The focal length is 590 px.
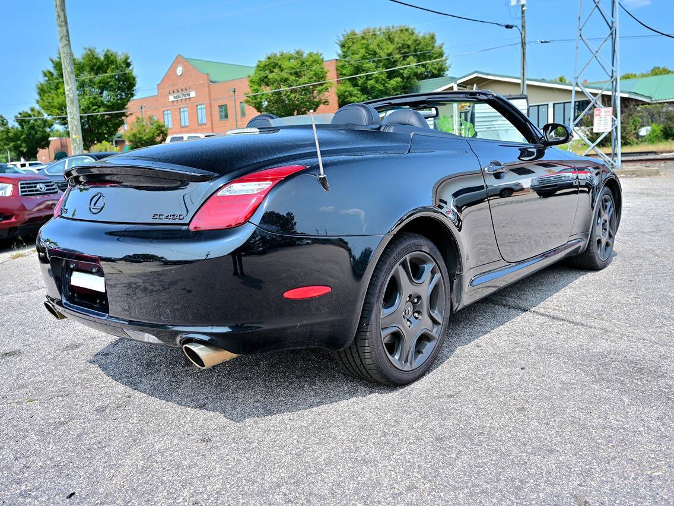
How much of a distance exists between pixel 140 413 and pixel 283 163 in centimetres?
128

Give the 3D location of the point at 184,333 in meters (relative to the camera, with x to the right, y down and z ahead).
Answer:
(-0.59, 0.31, 2.27)

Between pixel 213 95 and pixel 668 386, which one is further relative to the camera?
pixel 213 95

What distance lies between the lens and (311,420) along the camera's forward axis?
2.47 meters

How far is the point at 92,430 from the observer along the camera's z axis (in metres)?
2.45

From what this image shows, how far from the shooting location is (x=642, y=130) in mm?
33834

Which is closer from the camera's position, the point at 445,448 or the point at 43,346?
the point at 445,448

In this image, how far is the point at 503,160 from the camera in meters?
3.49

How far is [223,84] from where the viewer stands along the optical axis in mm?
59643

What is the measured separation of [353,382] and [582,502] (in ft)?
4.01

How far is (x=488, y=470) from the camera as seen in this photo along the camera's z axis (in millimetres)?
2055

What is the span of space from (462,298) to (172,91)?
67.2 meters

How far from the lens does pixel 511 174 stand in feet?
11.5

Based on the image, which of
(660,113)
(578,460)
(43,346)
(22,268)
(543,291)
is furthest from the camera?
(660,113)

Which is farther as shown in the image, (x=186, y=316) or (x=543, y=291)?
(x=543, y=291)

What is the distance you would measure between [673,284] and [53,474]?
4.30 m

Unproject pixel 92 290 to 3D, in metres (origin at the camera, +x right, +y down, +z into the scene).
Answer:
(-1.06, 0.16, 2.53)

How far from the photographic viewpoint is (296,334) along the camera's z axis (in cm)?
235

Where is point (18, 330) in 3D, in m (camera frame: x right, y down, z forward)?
(-2.14, 0.52, 3.91)

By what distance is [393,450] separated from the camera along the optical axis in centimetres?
220

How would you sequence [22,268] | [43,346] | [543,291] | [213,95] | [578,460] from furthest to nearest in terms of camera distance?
[213,95] → [22,268] → [543,291] → [43,346] → [578,460]

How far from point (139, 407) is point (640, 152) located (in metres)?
30.0

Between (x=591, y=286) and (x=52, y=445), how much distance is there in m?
3.83
